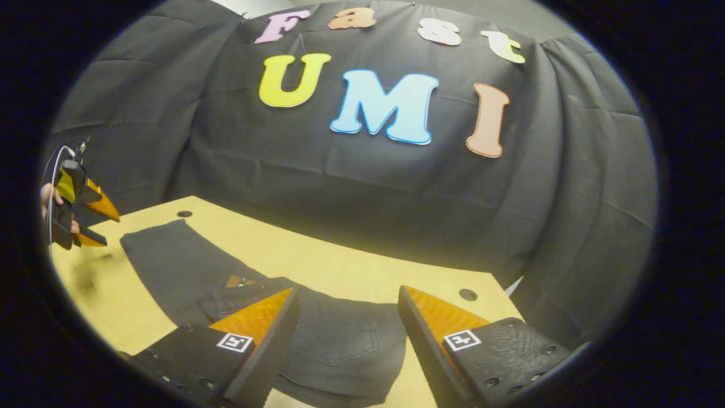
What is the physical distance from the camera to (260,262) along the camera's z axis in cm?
40.6

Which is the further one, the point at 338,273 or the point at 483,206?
the point at 483,206

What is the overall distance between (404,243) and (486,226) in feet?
1.028

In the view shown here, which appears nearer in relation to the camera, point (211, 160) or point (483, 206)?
point (483, 206)

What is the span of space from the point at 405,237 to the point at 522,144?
23.54 inches

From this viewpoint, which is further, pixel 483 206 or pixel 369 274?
pixel 483 206

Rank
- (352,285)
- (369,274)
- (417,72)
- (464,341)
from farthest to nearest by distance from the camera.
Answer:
(417,72) → (369,274) → (352,285) → (464,341)

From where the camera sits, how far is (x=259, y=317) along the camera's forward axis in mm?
92

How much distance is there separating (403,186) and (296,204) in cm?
38.1

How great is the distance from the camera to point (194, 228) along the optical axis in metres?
0.446

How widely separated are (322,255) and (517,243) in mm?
700

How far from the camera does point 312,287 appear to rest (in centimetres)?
36.6

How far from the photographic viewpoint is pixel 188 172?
82.1cm

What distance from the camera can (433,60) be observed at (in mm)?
565

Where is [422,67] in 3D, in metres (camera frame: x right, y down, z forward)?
(0.229, -0.564, 0.577)

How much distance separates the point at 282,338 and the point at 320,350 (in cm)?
17.4

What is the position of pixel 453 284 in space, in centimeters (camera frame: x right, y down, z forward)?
(24.0, 23.7, 46.1)

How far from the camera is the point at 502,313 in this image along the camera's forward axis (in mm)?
335

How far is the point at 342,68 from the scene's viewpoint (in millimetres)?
628

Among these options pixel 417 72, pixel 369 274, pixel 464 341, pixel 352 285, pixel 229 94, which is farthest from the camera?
pixel 229 94

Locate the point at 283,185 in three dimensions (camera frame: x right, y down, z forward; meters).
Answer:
(-0.293, -0.079, 0.722)

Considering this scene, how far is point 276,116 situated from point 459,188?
74.7 cm

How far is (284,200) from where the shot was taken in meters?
0.729
